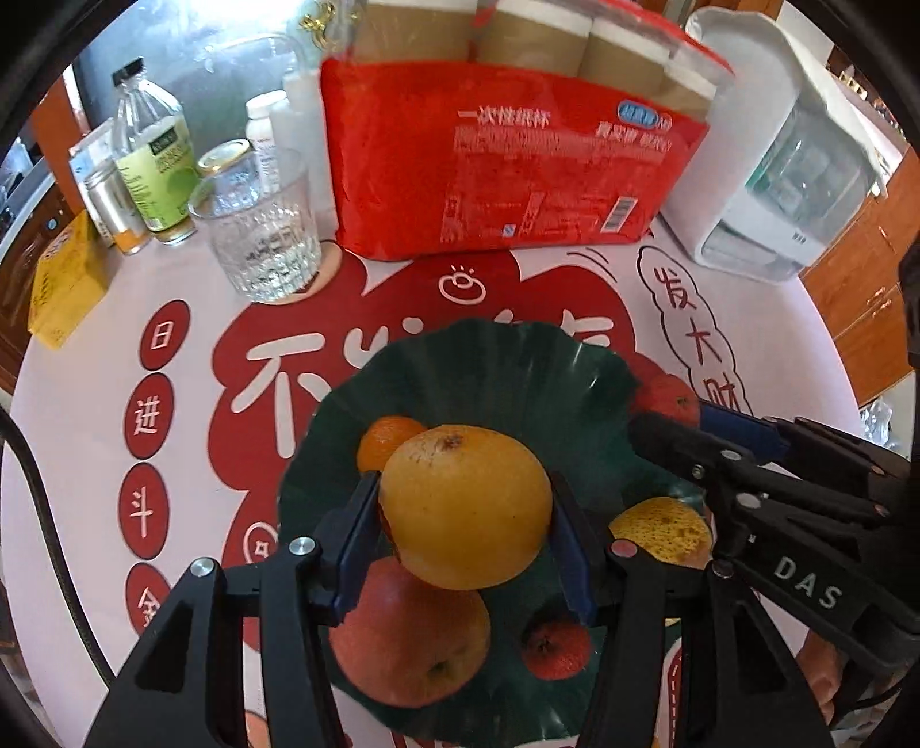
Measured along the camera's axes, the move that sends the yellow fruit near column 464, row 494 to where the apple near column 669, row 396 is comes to 9 centimeters right, 2 centimeters up and 4 centimeters forward.
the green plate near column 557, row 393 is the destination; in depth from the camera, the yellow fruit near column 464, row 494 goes farther
